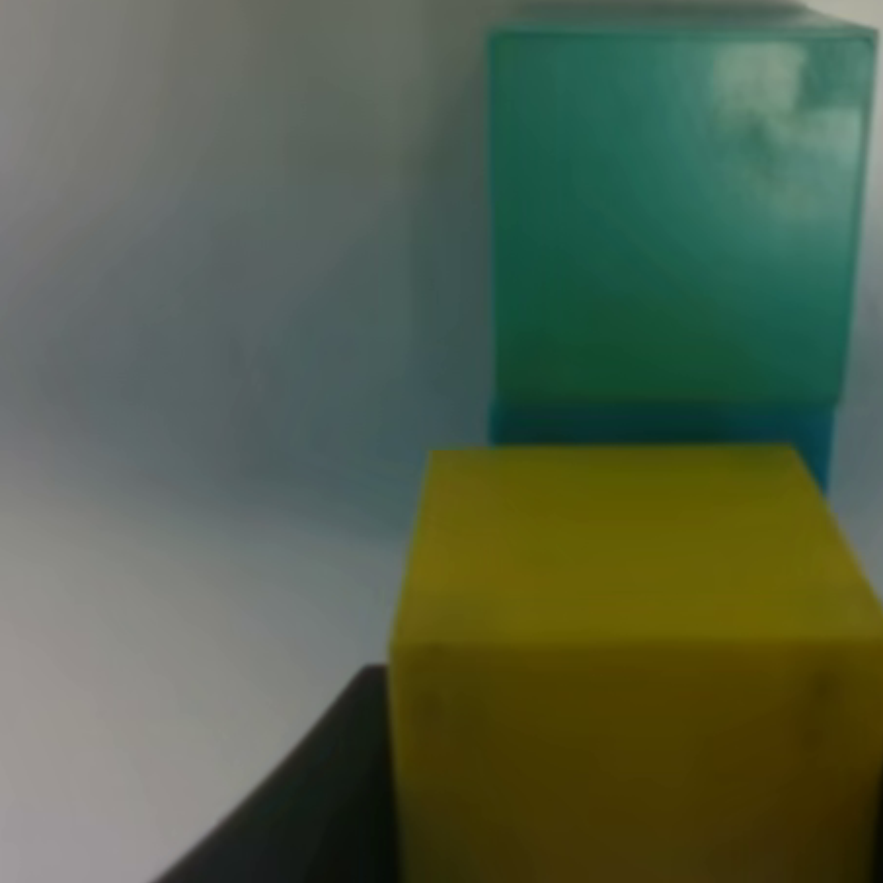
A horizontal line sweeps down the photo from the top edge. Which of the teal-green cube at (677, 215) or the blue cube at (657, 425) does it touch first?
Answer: the teal-green cube
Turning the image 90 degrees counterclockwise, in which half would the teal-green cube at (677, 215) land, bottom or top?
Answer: top
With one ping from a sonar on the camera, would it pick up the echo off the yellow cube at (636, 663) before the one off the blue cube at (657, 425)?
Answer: yes
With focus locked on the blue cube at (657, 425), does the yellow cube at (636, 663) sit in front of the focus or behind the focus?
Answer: in front of the focus
